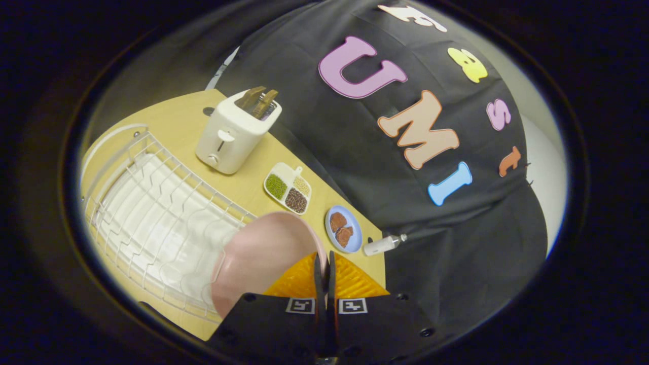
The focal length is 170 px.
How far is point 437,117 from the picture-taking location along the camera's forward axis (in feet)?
1.907

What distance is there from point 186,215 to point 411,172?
906 mm

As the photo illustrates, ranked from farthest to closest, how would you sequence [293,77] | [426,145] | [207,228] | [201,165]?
[426,145], [293,77], [201,165], [207,228]

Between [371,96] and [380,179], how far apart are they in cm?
47.2

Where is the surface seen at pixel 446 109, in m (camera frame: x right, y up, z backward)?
(0.563, 0.431, -0.543)

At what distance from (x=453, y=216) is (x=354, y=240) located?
30.52 inches

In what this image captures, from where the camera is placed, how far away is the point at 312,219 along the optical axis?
1.758ft

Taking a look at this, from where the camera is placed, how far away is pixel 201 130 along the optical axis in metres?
0.371

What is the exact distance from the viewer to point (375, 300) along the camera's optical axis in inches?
2.51

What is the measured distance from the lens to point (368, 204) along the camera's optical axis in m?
0.928

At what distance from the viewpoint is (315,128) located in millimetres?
714

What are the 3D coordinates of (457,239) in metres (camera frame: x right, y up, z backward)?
(0.897, -0.398, -0.836)

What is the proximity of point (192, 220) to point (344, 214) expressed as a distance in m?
0.547

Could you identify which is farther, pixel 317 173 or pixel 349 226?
pixel 317 173

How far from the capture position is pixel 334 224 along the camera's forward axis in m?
0.586

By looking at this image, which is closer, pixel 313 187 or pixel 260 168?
pixel 260 168

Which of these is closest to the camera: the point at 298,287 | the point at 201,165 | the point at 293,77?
the point at 298,287

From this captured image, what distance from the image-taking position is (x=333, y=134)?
72.4cm

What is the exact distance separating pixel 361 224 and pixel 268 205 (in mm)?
487

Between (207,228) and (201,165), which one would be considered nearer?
(207,228)

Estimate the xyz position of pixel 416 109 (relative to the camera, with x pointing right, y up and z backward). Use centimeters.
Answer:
(39.9, 41.0, -58.7)

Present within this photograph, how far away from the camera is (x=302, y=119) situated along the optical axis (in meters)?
0.694

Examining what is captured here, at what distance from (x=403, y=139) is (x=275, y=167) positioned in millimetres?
579
